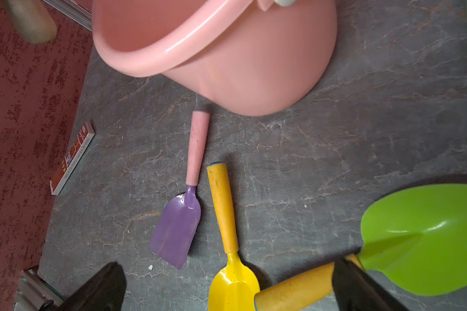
### The purple blade stays put; if you carried the pink bucket at (244,49) there, would you move it right or left across the image?
Left.

### To reach the purple blade, which vertical direction in the picture must the pink bucket at (244,49) travel?
Down.

### versus the pink bucket at (244,49), is the purple blade farther or closer in camera depth?
Farther.

